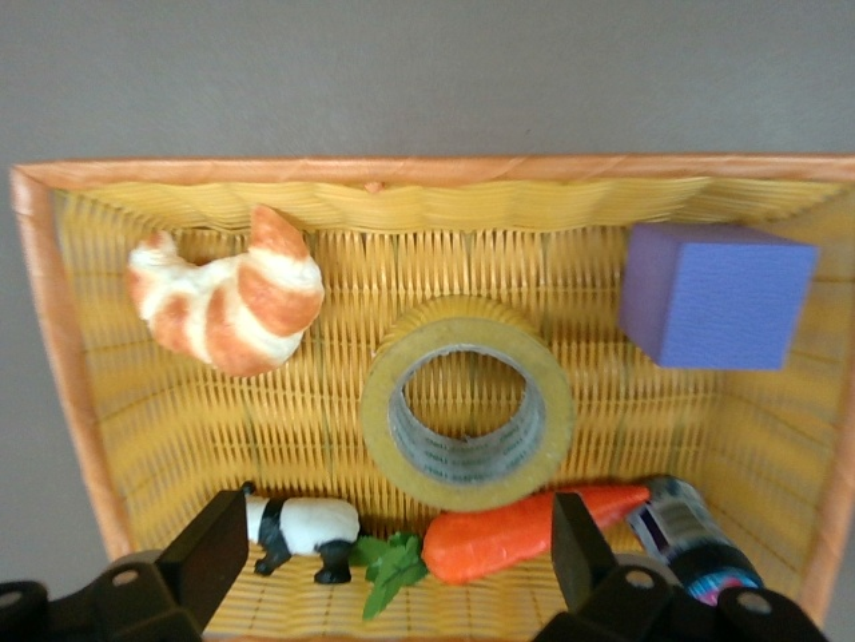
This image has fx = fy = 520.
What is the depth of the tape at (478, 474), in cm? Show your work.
Real size ≈ 11.0 cm
Edge pixels: (361, 403), (572, 403)
Apparent size = 572 - 361 = 211 px
Distance = focal length × real size / apparent size = 520 × 11.0 / 211 = 27.1 cm
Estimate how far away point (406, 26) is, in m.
0.266
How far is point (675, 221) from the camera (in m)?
0.273
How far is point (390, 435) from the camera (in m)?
0.275
